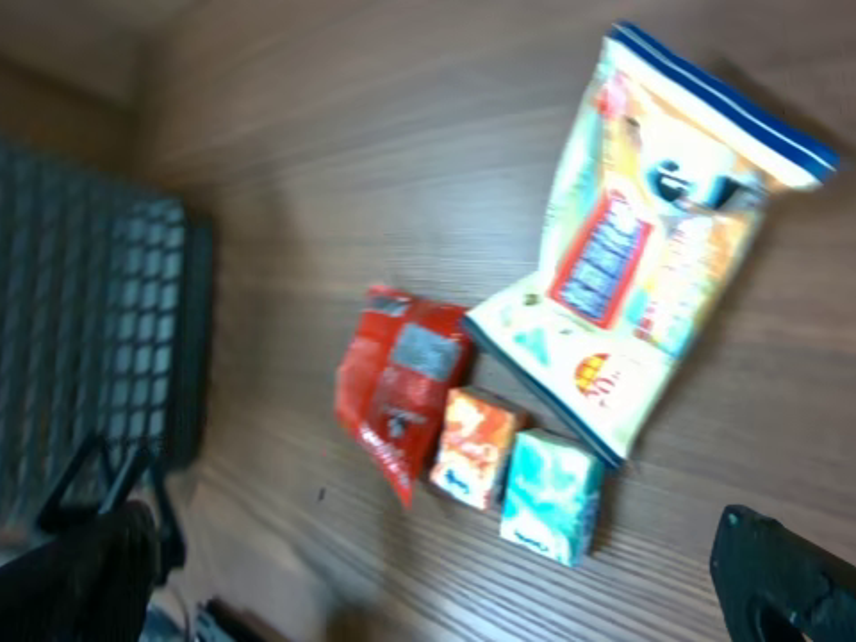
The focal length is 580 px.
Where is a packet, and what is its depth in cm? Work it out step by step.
Position in the image: (676, 161)
Opposite edges: (521, 379), (729, 89)
Size in the image = √((729 - 521)² + (379 - 89)²) = 357 px
Real size ≈ 19.7 cm
Distance = focal length × real size / size in the image = 580 × 19.7 / 357 = 32.0 cm
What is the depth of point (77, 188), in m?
0.577
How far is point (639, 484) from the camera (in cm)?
35.0
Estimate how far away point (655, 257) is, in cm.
33.4
